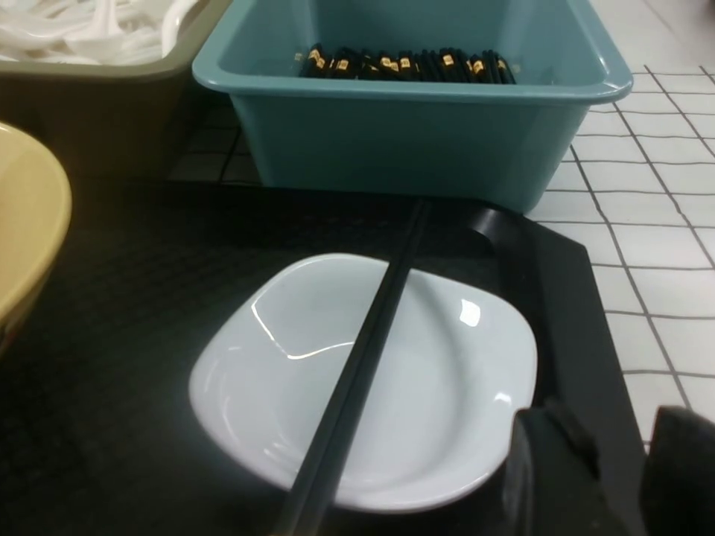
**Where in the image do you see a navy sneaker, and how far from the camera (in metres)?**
I can't answer that: there isn't a navy sneaker in the photo.

**Please report the distance between the lens and the black chopsticks @ (363, 365). Tell me briefly.**
About 0.281 metres from the camera.

**I'd like the distance from the camera to the black tray @ (124, 336). Tell me briefly.**
0.329 metres, roughly.

**Locate an olive bin and estimate the distance from the camera (metres).**
(51, 105), 0.379 metres

**Find the depth of point (147, 376). Tell me briefly.**
0.309 metres.

**Going by depth from the camera, is point (318, 129) the nearer one relative to point (300, 427)?**
No

**Taking depth into account, what's the distance between point (458, 403) and the small white dish @ (452, 388)? Answer in a sentence.**
That's roughly 0.009 metres.

